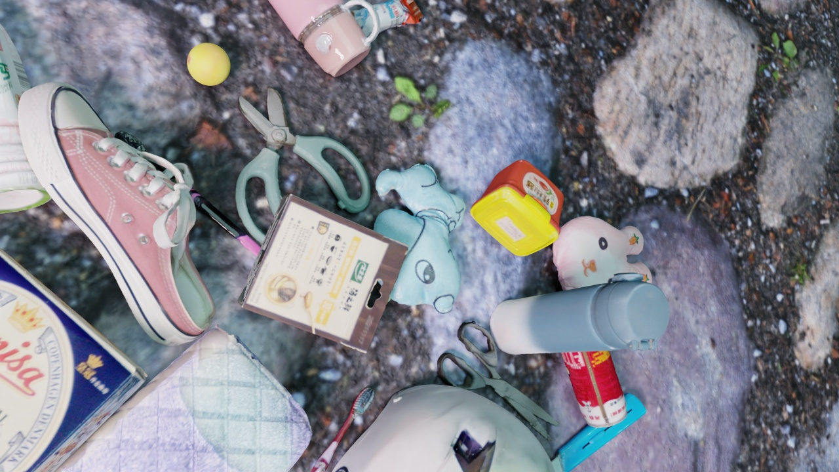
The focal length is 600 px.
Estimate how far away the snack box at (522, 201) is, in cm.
70.1
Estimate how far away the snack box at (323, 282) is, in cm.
57.9
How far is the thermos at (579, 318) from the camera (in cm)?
60.7
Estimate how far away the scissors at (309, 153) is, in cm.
62.5
